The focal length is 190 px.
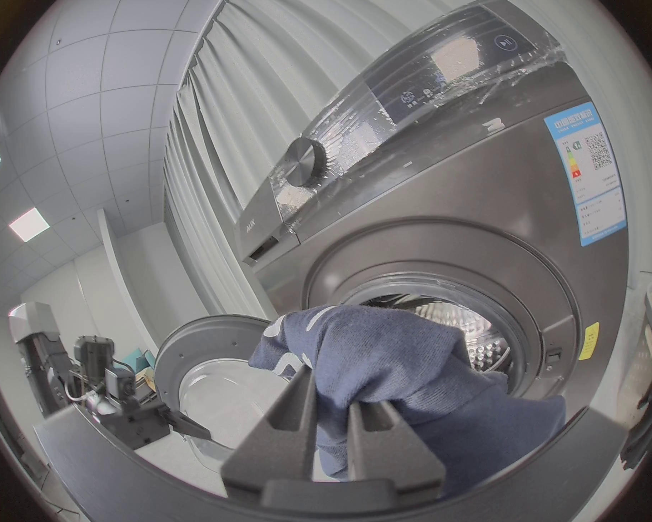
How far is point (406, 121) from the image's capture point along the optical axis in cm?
12.6

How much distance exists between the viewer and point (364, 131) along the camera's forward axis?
0.15 m

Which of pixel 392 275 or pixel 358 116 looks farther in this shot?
pixel 392 275

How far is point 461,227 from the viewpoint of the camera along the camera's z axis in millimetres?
147

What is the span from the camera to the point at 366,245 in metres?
0.22

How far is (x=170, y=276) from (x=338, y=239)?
4.29 meters

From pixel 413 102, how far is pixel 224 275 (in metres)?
1.78

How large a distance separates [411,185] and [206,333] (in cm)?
40.8

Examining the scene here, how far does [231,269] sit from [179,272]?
9.546 ft

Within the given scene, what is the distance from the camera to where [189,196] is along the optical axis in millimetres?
1491

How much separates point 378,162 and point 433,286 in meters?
0.14

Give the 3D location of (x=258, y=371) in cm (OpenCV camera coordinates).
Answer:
(-13.6, 22.3, 32.8)

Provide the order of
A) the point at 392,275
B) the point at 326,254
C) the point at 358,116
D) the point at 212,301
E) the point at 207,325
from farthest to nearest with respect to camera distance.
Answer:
the point at 212,301 > the point at 207,325 > the point at 326,254 > the point at 392,275 > the point at 358,116

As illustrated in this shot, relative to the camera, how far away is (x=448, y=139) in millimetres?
118

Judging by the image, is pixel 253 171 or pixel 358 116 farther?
pixel 253 171

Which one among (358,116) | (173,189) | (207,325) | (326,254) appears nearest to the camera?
(358,116)

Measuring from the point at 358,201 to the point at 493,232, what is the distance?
13.6 centimetres

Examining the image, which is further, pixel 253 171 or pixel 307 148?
pixel 253 171

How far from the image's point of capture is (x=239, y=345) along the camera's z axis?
32.4 cm

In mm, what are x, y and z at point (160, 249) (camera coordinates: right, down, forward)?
(-3499, -258, 3125)

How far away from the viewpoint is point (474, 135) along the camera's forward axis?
0.10 metres

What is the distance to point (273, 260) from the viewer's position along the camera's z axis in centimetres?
34.4

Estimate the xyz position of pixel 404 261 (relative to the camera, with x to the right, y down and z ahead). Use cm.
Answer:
(9.1, 0.0, 20.5)
